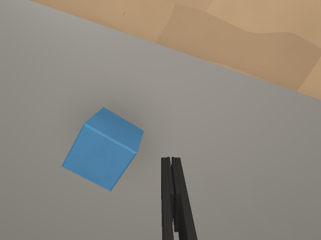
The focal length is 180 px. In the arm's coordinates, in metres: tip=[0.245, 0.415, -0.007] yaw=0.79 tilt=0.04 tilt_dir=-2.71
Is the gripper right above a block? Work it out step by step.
Block: pixel (104, 148)
Going straight down, the gripper lands at: (168, 130)
Gap right in the image ≈ -0.046 m
Gap up in the image ≈ 0.004 m
Image right, in the arm's axes = (cos(yaw), sin(yaw)) = (cos(0.79), sin(0.79)) = (0.704, 0.710)
Image up, in the arm's axes = (-sin(yaw), cos(yaw)) = (-0.710, 0.704)
Move = gap right × image right + gap up × image up = -0.046 × (0.704, 0.710) + 0.004 × (-0.710, 0.704) = (-0.035, -0.030) m
New position = tip + move = (0.245, 0.415) + (-0.035, -0.030) = (0.210, 0.385) m
Length of the move = √((-0.035)² + (-0.030)²) = 0.046 m
Lined up (within 0.02 m)? 0.046 ≥ 0.02, so no
